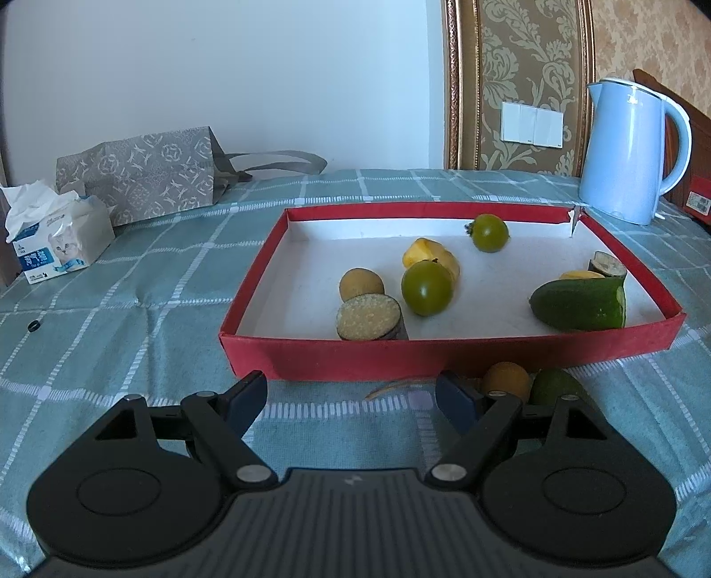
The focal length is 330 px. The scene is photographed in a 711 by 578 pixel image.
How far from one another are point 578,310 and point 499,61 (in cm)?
63.6

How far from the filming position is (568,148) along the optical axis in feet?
2.067

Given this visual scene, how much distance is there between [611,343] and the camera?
0.156m

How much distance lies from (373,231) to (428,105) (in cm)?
51.8

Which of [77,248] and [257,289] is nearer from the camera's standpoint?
[257,289]

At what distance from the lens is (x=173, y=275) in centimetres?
28.6

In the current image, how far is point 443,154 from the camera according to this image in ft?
2.086

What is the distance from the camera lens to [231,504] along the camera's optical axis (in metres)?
0.051

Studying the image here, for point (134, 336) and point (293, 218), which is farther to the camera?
point (293, 218)

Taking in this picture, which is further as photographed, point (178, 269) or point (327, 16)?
point (327, 16)

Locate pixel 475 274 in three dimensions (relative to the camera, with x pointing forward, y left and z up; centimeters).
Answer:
(26.0, -10.1, 1.8)

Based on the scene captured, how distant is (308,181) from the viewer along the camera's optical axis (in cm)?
51.6

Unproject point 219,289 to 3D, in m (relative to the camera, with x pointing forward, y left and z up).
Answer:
(0.265, 0.112, 0.006)

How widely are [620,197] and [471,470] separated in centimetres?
55.7

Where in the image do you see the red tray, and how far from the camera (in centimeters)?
[445, 355], 16.0 centimeters

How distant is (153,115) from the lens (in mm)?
592

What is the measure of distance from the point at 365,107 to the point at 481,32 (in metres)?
0.316

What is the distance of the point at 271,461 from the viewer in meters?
0.140

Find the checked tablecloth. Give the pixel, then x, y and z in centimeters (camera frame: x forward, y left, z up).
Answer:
(133, 311), at (23.9, 18.7, -1.4)
